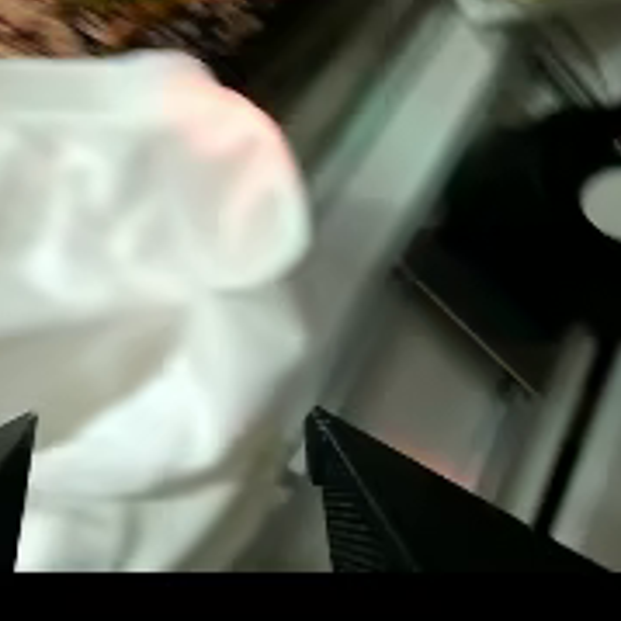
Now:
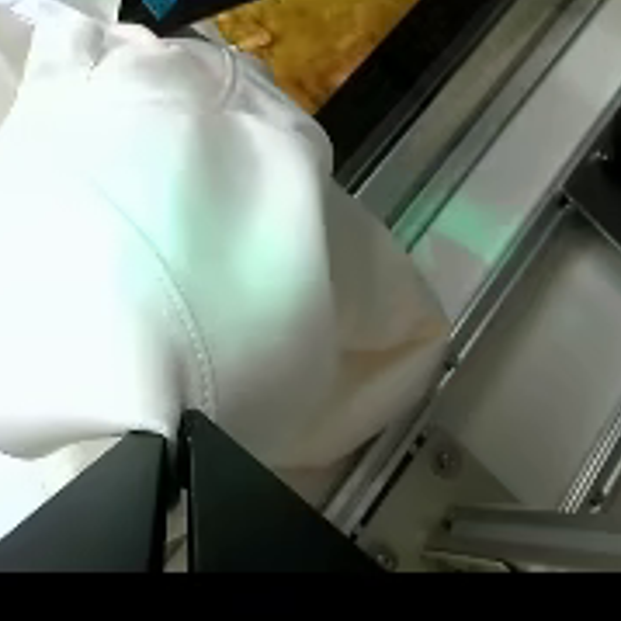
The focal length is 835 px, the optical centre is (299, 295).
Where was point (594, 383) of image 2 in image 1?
hidden
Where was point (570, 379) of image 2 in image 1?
hidden
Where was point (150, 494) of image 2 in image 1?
on the gripper
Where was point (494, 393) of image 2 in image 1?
hidden
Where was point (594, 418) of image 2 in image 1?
hidden
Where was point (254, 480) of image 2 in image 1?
on the gripper
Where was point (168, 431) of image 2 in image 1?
on the gripper
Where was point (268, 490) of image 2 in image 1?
on the gripper
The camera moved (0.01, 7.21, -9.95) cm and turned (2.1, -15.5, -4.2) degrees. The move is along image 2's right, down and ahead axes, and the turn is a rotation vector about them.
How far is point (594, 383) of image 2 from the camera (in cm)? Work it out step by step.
In image 1: hidden, so can't triangulate
Depth ~ 52.1 cm
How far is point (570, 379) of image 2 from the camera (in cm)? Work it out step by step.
In image 1: hidden, so can't triangulate
Depth ~ 51.7 cm
